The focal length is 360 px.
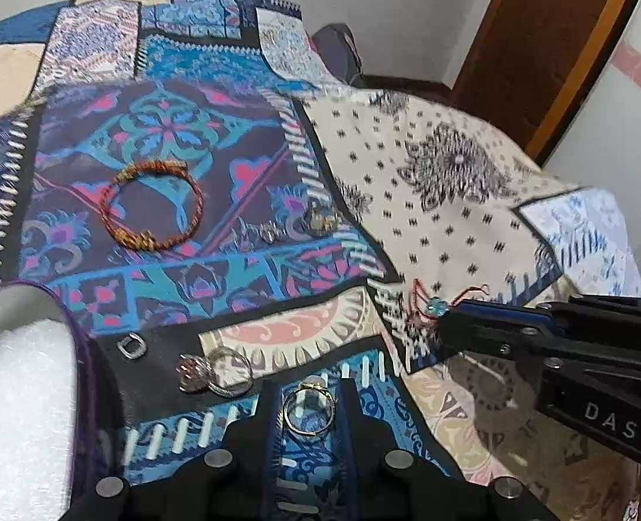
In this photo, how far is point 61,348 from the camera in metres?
0.09

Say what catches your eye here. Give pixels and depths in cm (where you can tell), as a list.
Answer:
- braided red-orange bracelet (152,208)
- small square buckle (132,346): 13.0 cm
- patchwork bedspread (455,205): 23.2 cm
- thin gold ring (308,411)

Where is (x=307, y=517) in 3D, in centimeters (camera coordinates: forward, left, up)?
(10.0, 0.4, -8.8)

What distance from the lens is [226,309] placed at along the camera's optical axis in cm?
15.8

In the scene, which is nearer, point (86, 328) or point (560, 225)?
point (86, 328)

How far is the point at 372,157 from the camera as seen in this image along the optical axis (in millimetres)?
264

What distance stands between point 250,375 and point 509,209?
18.8cm

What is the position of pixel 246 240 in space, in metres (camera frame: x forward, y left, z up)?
(0.193, 0.040, 0.012)

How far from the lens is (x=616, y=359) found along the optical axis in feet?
0.29

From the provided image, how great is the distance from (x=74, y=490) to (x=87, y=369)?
4.0 centimetres

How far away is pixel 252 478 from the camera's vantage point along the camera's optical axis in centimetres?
7.0

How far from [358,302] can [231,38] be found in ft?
1.97

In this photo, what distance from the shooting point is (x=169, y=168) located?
0.637ft

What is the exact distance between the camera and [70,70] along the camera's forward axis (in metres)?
0.38

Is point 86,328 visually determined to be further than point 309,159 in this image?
No

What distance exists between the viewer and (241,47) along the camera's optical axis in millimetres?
559

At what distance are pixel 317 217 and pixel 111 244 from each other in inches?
4.77

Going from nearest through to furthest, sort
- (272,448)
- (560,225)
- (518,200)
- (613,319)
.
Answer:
(272,448)
(613,319)
(560,225)
(518,200)
